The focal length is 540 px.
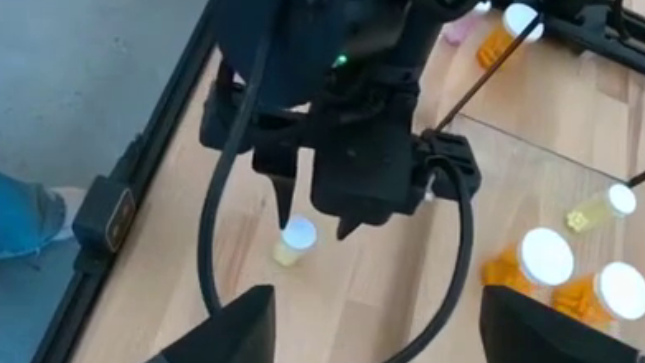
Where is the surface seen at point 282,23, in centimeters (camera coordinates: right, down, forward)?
(-1.7, -6.7, 23.5)

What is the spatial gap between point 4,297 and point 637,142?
1.188 m

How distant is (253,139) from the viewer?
32.0cm

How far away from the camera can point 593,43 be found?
2.175 feet

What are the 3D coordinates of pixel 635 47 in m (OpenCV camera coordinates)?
(0.397, -0.169, 0.690)

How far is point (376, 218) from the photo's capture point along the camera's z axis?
30.0 centimetres

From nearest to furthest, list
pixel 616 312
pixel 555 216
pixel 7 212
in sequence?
1. pixel 616 312
2. pixel 555 216
3. pixel 7 212

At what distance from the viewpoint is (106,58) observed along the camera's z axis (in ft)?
4.625

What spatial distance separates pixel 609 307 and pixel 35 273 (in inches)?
44.53

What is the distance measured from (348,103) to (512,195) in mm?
269

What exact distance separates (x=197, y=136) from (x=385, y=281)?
21.8cm

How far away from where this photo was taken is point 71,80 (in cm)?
136.0

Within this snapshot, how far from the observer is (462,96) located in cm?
60.0

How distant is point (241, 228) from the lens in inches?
18.43

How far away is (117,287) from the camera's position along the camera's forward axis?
42.2 centimetres

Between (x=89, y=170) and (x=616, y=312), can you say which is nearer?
(x=616, y=312)

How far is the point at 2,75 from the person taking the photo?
132.0 cm

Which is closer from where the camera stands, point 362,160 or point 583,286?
point 362,160

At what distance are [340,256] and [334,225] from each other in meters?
0.030

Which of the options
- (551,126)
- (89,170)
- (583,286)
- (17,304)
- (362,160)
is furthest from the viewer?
(89,170)

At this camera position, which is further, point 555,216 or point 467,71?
point 467,71

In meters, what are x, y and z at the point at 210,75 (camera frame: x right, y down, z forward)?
(-0.109, -0.103, 0.529)

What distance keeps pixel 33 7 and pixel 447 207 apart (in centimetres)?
136.8
